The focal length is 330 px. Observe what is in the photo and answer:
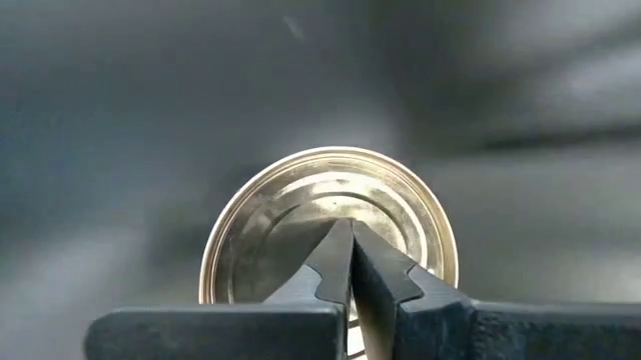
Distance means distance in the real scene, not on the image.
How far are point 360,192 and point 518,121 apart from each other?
82mm

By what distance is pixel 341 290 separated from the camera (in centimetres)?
6.3

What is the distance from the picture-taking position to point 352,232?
96 millimetres

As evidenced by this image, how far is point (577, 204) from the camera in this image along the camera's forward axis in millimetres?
152

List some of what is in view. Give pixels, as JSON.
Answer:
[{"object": "gold tin", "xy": [326, 223]}]

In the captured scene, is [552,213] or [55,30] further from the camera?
[552,213]

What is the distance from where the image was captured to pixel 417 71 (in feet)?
0.446

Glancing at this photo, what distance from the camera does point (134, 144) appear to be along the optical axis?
123 millimetres

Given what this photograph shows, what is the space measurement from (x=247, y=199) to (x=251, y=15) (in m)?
0.070

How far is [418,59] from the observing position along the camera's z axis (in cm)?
13.6

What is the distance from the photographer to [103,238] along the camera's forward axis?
123 millimetres

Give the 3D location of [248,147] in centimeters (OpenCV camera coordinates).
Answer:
(-3.0, -1.4, 13.1)

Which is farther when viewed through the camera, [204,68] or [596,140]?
[596,140]

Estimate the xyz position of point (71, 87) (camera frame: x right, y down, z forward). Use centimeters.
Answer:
(-9.2, -3.5, 11.7)

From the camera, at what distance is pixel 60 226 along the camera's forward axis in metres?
0.119

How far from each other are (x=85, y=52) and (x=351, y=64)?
99 millimetres

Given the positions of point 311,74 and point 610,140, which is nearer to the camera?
point 311,74

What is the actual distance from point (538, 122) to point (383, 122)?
0.241 feet
